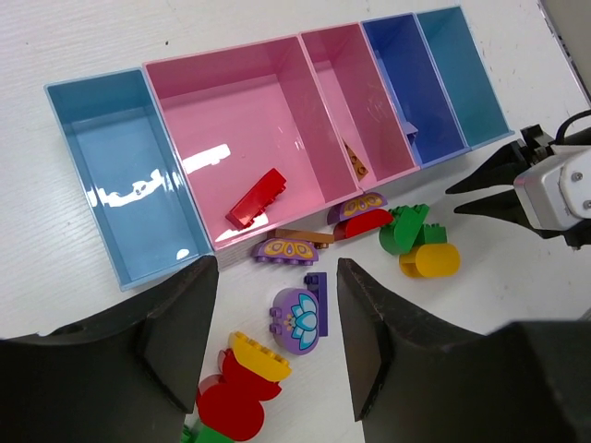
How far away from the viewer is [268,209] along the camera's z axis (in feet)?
1.268

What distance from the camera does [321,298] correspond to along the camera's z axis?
14.32 inches

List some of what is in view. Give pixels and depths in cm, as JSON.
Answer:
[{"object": "wide pink bin", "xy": [240, 111], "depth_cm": 39.2}, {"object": "blue bin", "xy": [411, 83], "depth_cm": 43.2}, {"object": "narrow pink bin", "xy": [343, 83], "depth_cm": 42.5}, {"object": "light-blue bin", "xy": [119, 166], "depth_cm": 34.4}]

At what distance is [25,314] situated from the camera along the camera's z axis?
0.308 metres

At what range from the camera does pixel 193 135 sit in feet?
1.221

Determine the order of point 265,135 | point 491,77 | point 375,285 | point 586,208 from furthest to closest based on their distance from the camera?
point 491,77 → point 265,135 → point 586,208 → point 375,285

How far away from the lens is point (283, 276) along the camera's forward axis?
15.19 inches

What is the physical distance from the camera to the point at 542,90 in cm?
56.2

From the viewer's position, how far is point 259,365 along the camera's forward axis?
1.098 feet

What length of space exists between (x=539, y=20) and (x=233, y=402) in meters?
0.720

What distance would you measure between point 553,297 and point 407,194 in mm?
275

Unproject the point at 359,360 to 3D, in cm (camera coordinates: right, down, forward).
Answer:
(1.9, 3.6, 9.6)

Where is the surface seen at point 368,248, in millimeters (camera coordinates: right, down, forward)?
(94, 28, 424)

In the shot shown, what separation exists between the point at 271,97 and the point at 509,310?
0.413 metres

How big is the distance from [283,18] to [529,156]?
30.7 centimetres

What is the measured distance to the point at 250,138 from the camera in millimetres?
391

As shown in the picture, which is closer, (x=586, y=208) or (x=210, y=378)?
(x=586, y=208)

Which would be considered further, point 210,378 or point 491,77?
point 491,77
